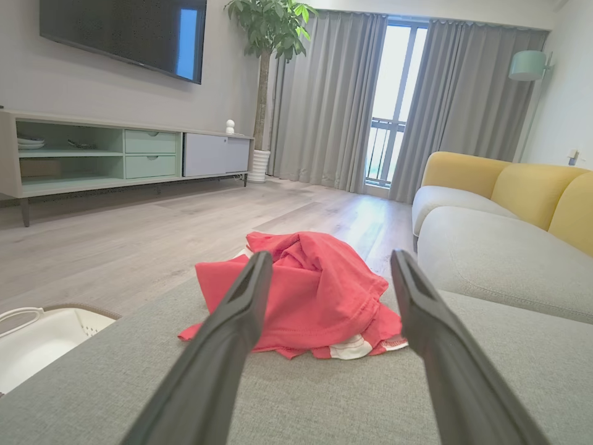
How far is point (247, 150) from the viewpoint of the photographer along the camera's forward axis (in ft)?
9.897

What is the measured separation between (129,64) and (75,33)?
43.9 cm

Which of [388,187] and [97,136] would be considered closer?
[97,136]

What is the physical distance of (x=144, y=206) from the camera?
2.049 meters

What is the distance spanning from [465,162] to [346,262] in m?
2.703

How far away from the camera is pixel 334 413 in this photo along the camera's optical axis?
23.4 cm

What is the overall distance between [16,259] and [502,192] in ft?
9.380

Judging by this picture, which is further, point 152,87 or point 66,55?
point 152,87

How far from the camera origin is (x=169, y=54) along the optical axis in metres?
2.313

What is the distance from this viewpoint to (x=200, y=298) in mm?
402

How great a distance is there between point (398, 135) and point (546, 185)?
7.697 ft

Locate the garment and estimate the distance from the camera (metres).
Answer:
[317, 297], 0.295 metres

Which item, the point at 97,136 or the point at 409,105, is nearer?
the point at 97,136

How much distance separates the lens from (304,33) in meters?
3.147

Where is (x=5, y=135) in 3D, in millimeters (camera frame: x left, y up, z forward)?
(1218, 364, 1354)

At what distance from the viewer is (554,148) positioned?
2181 millimetres

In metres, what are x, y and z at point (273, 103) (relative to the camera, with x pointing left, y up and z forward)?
(0.278, 1.529, 4.001)

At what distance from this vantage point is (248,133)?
11.701 ft
